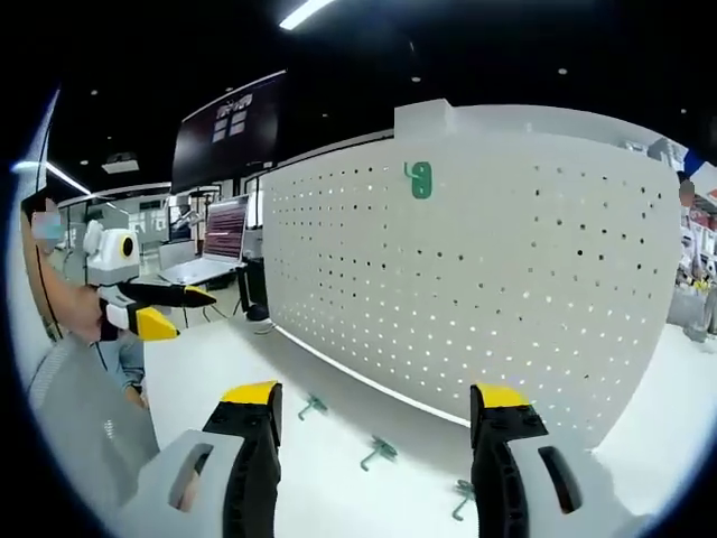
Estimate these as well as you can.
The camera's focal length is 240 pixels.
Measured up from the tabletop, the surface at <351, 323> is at 104mm.
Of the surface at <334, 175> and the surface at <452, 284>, the surface at <452, 284> is lower.
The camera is 270mm above the tabletop.
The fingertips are 185mm off the tabletop.
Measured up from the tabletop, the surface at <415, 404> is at 0mm.
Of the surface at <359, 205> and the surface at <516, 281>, the surface at <516, 281> is lower.
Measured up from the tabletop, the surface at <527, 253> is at 246mm.
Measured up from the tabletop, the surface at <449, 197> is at 296mm.
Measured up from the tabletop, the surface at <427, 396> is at 26mm.
